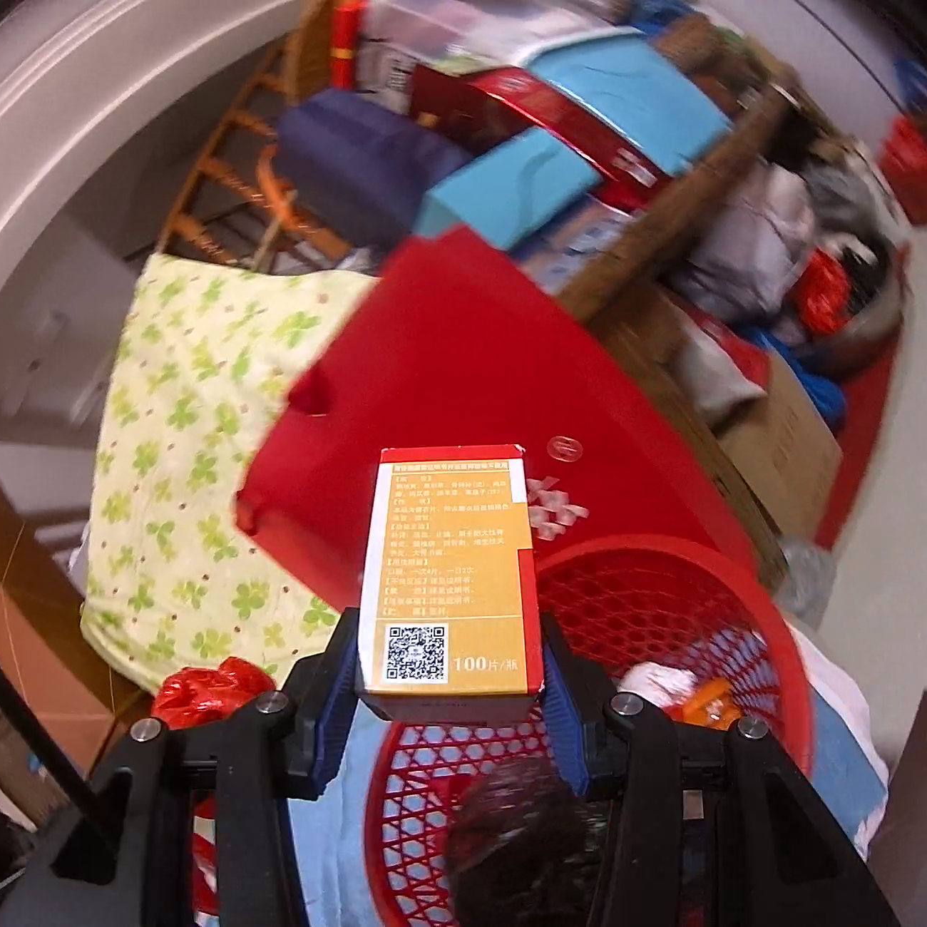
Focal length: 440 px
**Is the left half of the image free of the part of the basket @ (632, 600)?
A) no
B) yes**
B)

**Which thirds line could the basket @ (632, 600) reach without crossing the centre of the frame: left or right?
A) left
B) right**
B)

